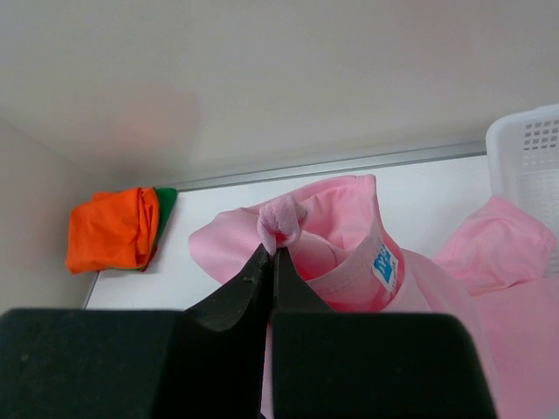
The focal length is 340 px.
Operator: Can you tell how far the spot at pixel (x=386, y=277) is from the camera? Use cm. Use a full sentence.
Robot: From the viewpoint of this photo, the spot at pixel (x=386, y=277) is 18 cm away.
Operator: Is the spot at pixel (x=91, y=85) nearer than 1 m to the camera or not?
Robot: yes
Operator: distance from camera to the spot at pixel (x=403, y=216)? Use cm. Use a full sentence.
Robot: The estimated depth of the spot at pixel (x=403, y=216) from the camera is 58 cm.
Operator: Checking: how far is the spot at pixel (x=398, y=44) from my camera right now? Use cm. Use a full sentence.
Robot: The spot at pixel (x=398, y=44) is at a depth of 45 cm.
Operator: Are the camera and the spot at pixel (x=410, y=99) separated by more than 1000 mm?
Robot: no
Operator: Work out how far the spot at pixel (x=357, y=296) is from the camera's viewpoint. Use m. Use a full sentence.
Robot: The camera is separated from the spot at pixel (x=357, y=296) by 0.16 m.
